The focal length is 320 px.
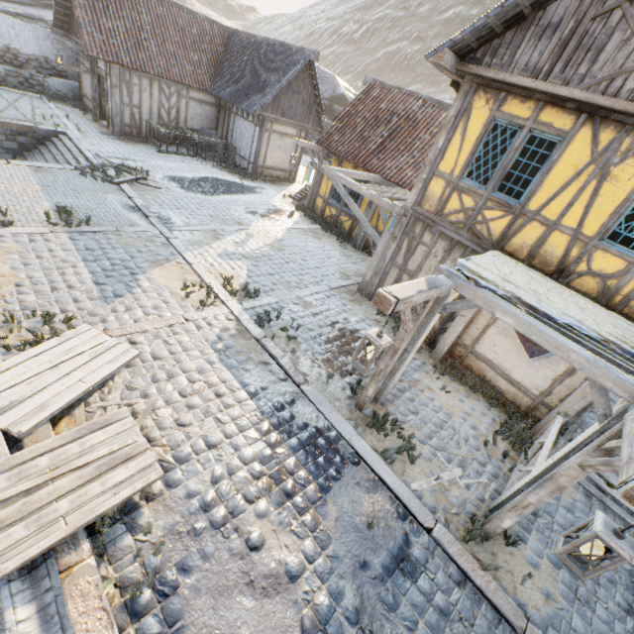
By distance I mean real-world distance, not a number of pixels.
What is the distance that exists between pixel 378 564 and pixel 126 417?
3939 mm

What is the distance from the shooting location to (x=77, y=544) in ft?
10.8

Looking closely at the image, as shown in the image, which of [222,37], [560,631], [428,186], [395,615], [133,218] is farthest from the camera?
[222,37]

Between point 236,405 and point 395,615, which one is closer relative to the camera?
point 395,615

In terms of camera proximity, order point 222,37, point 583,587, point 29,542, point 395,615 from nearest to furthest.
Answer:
point 29,542 → point 395,615 → point 583,587 → point 222,37

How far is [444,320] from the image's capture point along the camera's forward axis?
8422 mm

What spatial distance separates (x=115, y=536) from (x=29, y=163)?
12.2 meters

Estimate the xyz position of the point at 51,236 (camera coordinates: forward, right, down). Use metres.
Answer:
(7.56, -6.34, -1.93)

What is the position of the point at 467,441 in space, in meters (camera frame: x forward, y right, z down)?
(6.46, 3.06, 2.53)

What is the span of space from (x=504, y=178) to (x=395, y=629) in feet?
26.1

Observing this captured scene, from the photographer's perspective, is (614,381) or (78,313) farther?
(78,313)

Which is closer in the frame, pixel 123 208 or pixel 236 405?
pixel 236 405

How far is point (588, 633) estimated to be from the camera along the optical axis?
4301mm

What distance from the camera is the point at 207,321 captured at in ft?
22.6

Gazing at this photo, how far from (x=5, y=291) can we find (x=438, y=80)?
100 m

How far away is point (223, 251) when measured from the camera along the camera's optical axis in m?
9.62

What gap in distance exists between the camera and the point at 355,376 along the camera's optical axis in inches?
274

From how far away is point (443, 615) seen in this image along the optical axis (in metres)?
3.94

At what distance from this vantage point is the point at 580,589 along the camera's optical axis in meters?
4.74

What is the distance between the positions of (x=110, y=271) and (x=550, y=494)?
29.4ft

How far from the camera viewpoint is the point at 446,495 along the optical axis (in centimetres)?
530

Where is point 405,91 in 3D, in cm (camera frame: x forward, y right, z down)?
(1284, 359, -913)

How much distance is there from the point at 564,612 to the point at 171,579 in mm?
5266
